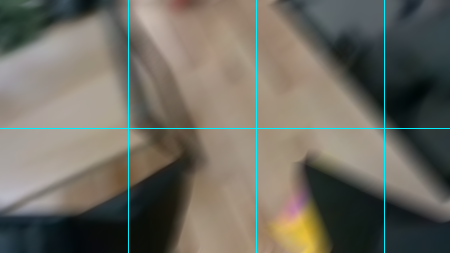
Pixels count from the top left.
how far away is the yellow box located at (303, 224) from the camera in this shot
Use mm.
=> 182 millimetres
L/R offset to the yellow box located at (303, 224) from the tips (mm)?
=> right: 52 millimetres
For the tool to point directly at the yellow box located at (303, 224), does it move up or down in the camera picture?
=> down
